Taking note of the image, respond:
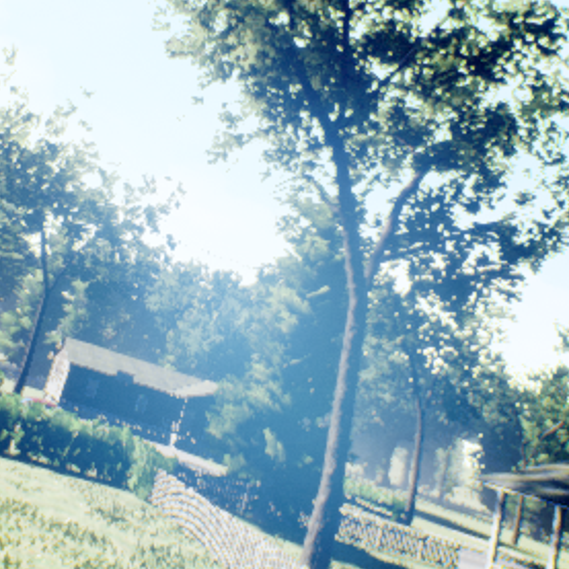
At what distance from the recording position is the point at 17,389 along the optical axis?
143 ft

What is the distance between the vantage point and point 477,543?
62008mm

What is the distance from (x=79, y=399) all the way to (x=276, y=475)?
3444 centimetres

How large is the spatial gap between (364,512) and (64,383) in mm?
27763

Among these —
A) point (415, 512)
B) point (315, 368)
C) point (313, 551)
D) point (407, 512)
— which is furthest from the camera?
point (415, 512)

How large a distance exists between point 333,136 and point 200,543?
1305cm

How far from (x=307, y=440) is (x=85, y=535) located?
1647 centimetres

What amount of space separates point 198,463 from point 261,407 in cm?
2263

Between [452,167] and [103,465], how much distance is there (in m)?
18.3

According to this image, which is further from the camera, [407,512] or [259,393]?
[407,512]

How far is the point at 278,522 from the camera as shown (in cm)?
3270

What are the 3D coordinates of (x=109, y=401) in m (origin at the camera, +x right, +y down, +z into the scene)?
(-16.65, 10.94, 60.79)

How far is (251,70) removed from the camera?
2046 centimetres

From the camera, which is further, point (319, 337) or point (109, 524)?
point (319, 337)

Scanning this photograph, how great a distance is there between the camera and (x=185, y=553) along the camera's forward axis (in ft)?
63.7

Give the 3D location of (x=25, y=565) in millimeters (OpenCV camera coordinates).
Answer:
(-5368, 5761, 13294)

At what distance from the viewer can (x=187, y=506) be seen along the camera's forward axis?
22326mm

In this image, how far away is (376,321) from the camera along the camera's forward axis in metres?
63.6

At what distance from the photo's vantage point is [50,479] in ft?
77.4

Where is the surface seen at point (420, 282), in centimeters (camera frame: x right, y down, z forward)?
(429, -14, 2320)

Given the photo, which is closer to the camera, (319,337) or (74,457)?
(74,457)

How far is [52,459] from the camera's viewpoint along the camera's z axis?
27004 mm

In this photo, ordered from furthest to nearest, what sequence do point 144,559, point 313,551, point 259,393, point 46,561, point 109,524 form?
point 259,393 → point 109,524 → point 313,551 → point 144,559 → point 46,561
